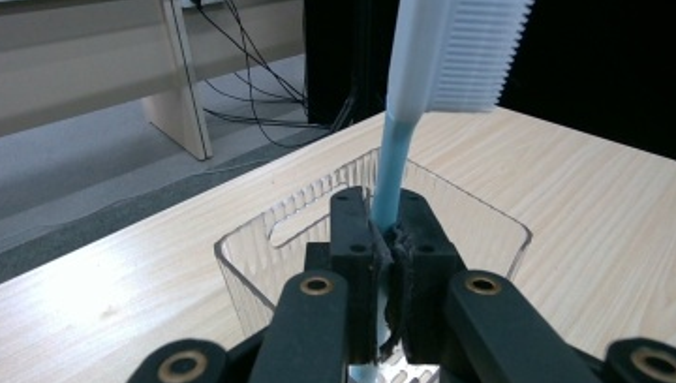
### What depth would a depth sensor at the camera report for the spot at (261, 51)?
About 152.6 cm

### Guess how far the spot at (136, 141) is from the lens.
About 173.5 cm

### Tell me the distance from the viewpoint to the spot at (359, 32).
About 128.5 cm

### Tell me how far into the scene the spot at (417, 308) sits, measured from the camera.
About 8.0 cm

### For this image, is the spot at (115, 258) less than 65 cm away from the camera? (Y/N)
Y

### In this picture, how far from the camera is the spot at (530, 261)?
About 30.2 cm

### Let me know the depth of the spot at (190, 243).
About 32.5 cm

